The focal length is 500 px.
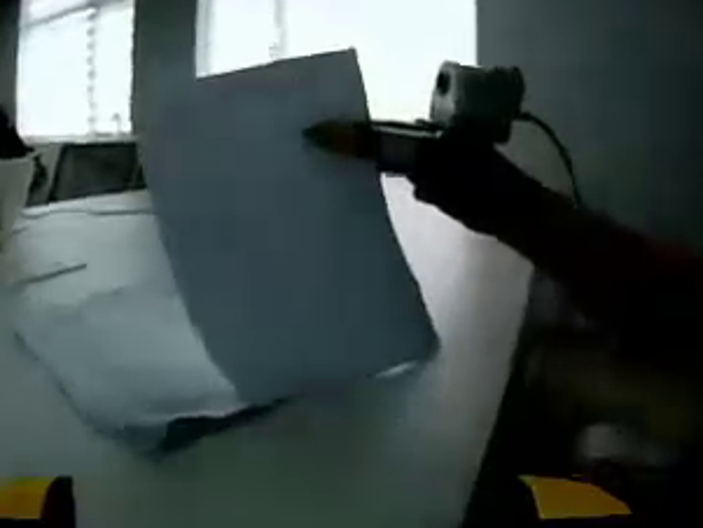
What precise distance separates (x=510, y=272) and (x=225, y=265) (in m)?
0.49

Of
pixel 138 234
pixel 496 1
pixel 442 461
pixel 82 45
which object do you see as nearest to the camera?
pixel 442 461

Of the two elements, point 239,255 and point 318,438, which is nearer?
point 318,438

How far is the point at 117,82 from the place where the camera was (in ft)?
10.32

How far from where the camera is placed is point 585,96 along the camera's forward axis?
200.2 cm

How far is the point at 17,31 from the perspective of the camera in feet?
11.55

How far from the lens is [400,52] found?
2.35 m

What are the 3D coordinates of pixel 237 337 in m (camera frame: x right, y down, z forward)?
(-0.086, 0.056, 0.364)

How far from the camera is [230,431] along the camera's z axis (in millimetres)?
302

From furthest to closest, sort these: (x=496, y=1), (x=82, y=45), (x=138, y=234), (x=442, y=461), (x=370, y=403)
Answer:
(x=82, y=45), (x=496, y=1), (x=138, y=234), (x=370, y=403), (x=442, y=461)

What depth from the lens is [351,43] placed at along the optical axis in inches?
95.89

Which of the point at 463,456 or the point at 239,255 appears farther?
the point at 239,255

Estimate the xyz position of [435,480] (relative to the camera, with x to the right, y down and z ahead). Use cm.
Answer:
(5.3, 12.7, 27.0)

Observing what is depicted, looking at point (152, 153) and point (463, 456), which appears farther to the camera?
point (152, 153)

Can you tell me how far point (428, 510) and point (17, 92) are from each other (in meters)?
4.99

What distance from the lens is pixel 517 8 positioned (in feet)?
6.67

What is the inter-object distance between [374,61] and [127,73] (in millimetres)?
1882

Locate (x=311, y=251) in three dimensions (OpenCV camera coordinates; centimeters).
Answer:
(-3.2, -1.0, 39.8)

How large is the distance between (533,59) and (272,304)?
2.17 metres

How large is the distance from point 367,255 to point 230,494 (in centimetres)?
23.1

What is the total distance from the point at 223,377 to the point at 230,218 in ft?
0.41

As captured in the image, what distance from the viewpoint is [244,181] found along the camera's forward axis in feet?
1.27

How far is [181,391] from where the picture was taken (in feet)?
1.10
